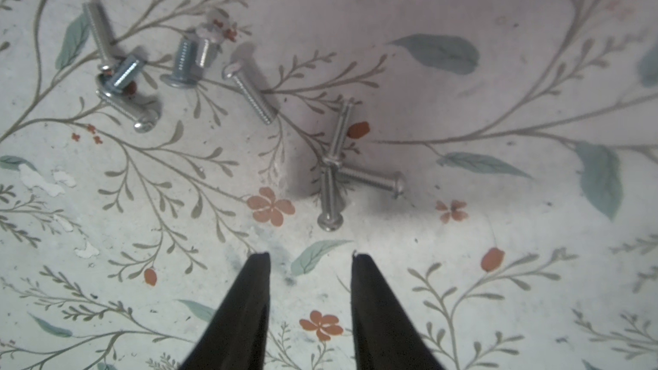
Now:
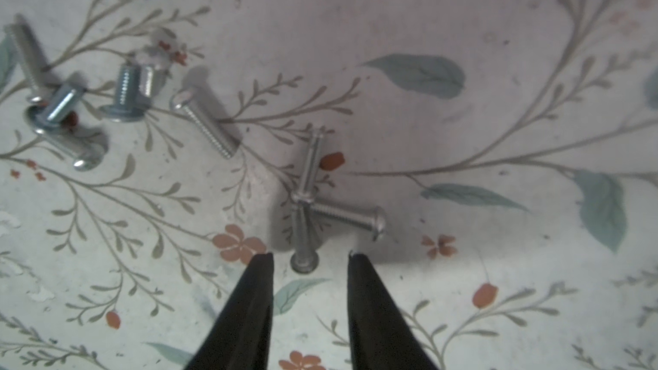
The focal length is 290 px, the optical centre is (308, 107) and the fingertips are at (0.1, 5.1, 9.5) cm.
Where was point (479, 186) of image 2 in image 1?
[489, 155]
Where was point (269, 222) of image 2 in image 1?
[299, 185]
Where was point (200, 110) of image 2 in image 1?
[246, 80]
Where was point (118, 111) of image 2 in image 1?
[176, 78]
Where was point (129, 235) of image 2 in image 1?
[172, 195]
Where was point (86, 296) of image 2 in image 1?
[128, 253]
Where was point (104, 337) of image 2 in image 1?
[140, 293]
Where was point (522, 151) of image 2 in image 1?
[528, 123]
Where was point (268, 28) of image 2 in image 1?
[309, 10]
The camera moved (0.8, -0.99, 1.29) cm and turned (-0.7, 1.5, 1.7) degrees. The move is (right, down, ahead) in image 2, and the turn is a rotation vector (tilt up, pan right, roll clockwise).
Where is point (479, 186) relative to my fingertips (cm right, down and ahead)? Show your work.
Match in image 1: (489, 155)
Lens distortion: small
Corrected for the turn = (489, 155) rotated by (0.7, -1.5, -1.7) degrees = (480, 145)
Disparity in y = 145 - 186 = -41 px
Pixels from centre = 145 - 107 = 38 px
Depth = (focal length × move down - pixels from centre × move ahead) / disparity = (290 × (-0.99) - 38 × 1.29) / (-41) = (-287.1 - 49.02) / (-41) = -336.12 / (-41) = 8.2 cm
Right of the camera = (x - centre x) × depth / focal length = (479 - 308) × 8.2 / 290 = 4.8 cm
Down from the camera = (y - centre y) × depth / focal length = (186 - 107) × 8.2 / 290 = 2.2 cm
From the fingertips = (right, down, depth) - fingertips = (4.8, 2.2, 8.2) - (0.1, 5.1, 9.5) = (4.7, -2.9, -1.3) cm
Is that point where the fingertips would close? no
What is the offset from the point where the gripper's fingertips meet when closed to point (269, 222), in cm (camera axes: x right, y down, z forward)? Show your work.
Match in image 1: (299, 185)
Lens distortion: small
Corrected for the turn = (299, 185) rotated by (0.7, -1.5, -1.7) degrees = (294, 182)
Disparity in y = 182 - 222 = -40 px
Pixels from centre = 182 - 107 = 75 px
Depth = (focal length × move down - pixels from centre × move ahead) / disparity = (290 × (-0.99) - 75 × 1.29) / (-40) = (-287.1 - 96.75) / (-40) = -383.85 / (-40) = 9.6 cm
Right of the camera ≈ -1.3 cm
Down from the camera ≈ 3.5 cm
From the fingertips = (right, down, depth) - fingertips = (-1.3, 3.5, 9.6) - (0.1, 5.1, 9.5) = (-1.4, -1.6, 0.1) cm
Is that point where the fingertips would close? maybe
